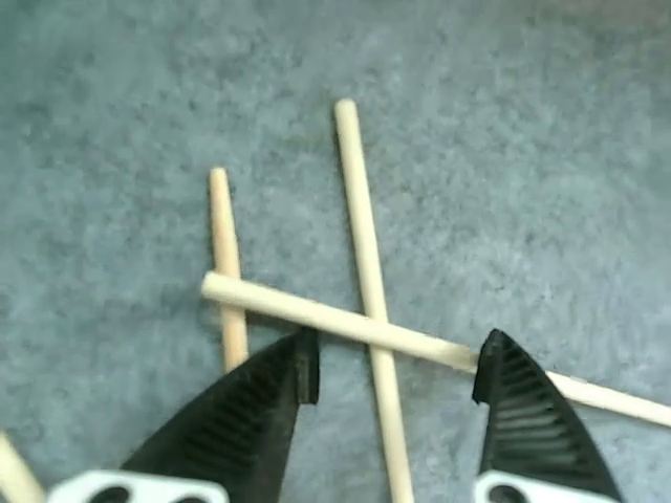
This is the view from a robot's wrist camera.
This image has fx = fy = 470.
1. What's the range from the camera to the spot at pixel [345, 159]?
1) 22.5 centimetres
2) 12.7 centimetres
2
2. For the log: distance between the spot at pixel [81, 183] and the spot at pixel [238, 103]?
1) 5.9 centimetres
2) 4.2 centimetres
2
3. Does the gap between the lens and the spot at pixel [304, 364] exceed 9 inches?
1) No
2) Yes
1
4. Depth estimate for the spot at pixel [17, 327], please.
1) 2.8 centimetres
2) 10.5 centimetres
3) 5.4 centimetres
2
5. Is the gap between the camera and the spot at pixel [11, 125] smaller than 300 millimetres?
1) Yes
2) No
1
